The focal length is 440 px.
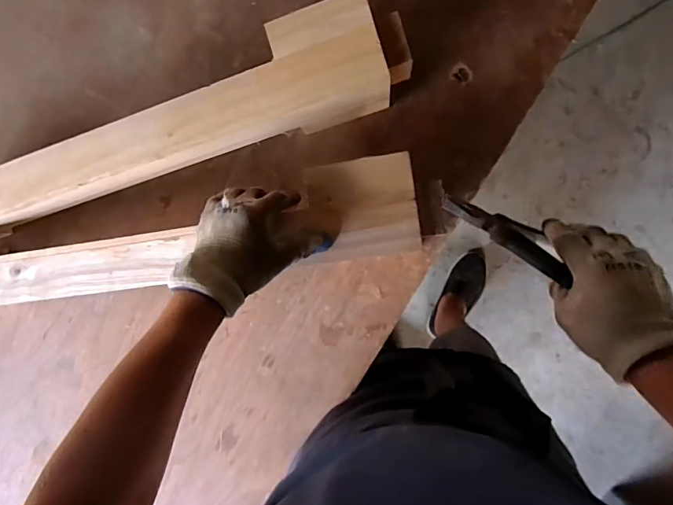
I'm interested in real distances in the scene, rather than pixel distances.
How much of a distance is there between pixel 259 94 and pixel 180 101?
9.2 cm

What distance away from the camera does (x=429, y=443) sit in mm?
356

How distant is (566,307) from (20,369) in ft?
2.427

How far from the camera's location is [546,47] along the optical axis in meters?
0.567

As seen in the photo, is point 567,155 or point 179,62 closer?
point 179,62

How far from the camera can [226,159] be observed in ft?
2.028

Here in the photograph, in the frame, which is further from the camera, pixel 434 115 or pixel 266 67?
pixel 434 115

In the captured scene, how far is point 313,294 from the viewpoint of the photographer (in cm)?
60.8

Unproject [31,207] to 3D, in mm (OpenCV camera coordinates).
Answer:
(-391, -58, 529)

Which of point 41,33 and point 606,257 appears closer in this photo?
point 606,257

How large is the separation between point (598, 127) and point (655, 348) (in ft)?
3.501

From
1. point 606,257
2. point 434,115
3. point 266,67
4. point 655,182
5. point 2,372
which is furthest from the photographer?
point 655,182

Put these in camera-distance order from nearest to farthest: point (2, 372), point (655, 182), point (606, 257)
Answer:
point (606, 257) → point (2, 372) → point (655, 182)

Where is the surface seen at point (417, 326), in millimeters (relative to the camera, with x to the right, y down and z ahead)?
(229, 215, 1321)

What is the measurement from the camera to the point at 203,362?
630mm

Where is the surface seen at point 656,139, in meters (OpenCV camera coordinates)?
(0.827, -0.296, 1.220)

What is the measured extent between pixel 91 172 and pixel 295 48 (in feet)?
0.949

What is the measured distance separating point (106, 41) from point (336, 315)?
0.537m

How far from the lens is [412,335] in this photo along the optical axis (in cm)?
132.8

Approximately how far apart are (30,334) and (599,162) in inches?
54.14

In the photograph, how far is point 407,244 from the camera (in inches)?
19.37

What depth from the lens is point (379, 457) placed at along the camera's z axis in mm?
349

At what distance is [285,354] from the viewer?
0.616 metres
